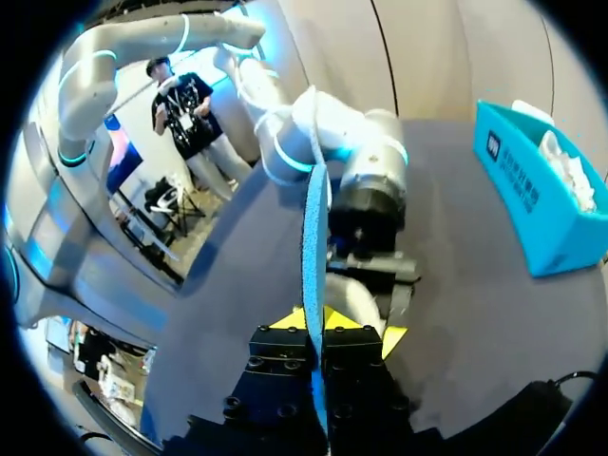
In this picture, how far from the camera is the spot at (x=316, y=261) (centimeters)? 8.8
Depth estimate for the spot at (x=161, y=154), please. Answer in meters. 1.910
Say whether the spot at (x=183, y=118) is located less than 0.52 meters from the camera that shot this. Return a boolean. False
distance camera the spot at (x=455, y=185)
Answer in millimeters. 319
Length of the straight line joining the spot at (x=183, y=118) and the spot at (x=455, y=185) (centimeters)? 165.0
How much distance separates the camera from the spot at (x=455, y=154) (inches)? 15.0
